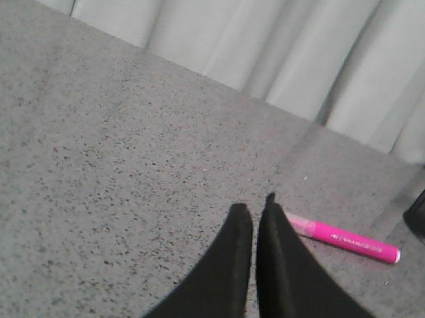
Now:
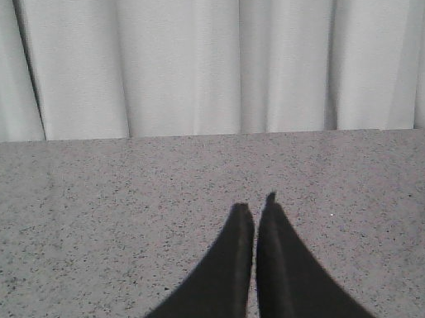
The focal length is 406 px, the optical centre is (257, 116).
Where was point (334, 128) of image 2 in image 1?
[323, 124]
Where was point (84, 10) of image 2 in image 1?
out of view
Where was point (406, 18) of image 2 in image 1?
[424, 52]
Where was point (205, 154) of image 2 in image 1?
[209, 91]
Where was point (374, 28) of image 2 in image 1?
[394, 49]
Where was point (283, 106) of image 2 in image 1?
[289, 84]
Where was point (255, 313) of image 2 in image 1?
on the gripper
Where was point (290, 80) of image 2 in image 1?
[306, 63]
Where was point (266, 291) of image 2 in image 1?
on the gripper
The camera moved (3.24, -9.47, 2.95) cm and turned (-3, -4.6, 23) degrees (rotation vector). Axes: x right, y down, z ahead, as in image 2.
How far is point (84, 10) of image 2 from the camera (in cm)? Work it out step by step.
Same point in image 1: out of view, so can't triangulate
Depth ≈ 48.7 cm
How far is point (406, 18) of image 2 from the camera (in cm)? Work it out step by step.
Same point in image 1: (424, 52)
Lens distortion: small
Without the rotation = (424, 52) rotated by (3, 4.6, -23) degrees = (420, -42)
Shift in y = -42 - 18 = -60 px
Pixels from centre = -42 - 116 = -158 px
Depth = (focal length × move down - pixels from centre × move ahead) / shift = (406 × (-9.47) - (-158) × 2.95) / (-60) = (-3844.82 - (-466.1)) / (-60) = -3378.72 / (-60) = 56.3 cm
